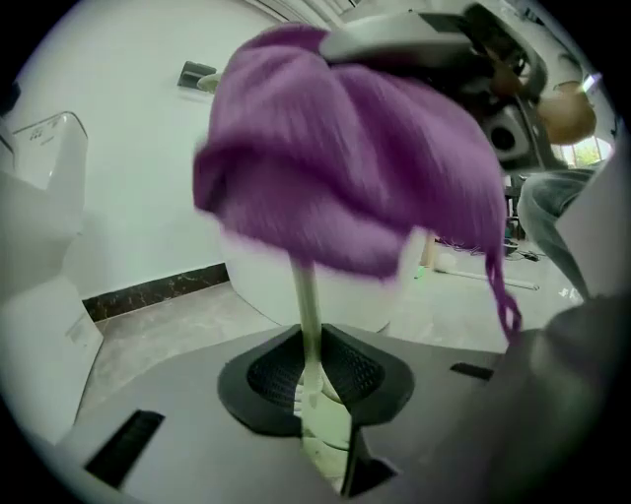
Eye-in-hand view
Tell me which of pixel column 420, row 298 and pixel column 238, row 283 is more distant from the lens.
That would be pixel column 238, row 283.
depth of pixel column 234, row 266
It's about 45.9 centimetres away.
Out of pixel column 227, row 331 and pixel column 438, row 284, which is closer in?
The nearer one is pixel column 227, row 331.
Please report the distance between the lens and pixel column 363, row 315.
25.0 centimetres or so.
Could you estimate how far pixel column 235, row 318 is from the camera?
Close to 38.0 centimetres.
